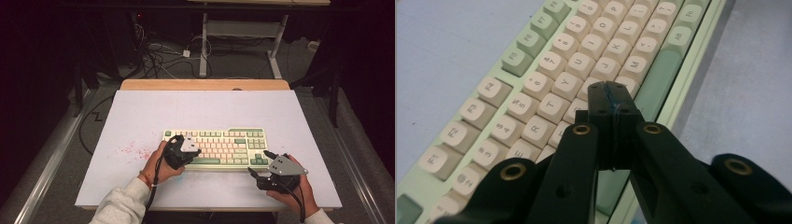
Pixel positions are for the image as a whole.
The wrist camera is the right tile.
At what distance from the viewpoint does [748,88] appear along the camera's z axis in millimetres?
153

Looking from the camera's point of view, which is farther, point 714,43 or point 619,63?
point 714,43

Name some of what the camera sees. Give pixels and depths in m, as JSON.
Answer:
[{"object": "green space bar", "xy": [655, 81], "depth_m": 0.136}]

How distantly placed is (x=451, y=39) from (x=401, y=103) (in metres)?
0.083

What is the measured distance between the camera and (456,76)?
20.3 cm

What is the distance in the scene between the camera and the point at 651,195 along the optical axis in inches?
2.87

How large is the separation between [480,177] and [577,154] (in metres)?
0.089

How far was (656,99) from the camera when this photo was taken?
13.1cm

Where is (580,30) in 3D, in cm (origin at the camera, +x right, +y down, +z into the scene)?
(-1.1, -6.3, 15.6)

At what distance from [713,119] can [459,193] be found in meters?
0.176

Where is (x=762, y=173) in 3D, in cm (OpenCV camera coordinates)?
(5.0, 1.8, 5.9)

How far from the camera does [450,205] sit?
0.382 ft

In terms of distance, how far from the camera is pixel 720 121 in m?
0.146

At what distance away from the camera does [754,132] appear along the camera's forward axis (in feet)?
0.458

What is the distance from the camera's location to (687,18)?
0.152 meters

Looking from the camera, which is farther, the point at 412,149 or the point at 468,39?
the point at 468,39

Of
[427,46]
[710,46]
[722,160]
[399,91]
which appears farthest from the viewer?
[427,46]

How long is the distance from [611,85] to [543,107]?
52 millimetres
